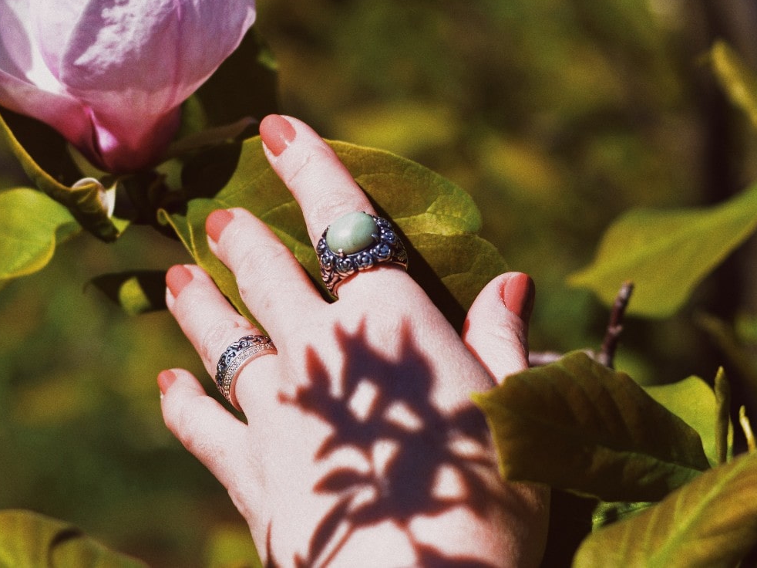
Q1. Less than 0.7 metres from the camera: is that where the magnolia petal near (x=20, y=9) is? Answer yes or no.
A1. Yes.

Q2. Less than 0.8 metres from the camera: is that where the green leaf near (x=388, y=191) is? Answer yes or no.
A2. Yes.

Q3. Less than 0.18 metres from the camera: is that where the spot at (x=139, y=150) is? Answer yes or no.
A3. No.

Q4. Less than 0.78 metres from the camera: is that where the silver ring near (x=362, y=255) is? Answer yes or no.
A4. Yes.

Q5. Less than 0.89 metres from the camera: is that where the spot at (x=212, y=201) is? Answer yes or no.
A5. Yes.

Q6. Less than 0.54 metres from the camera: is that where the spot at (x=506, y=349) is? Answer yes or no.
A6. Yes.

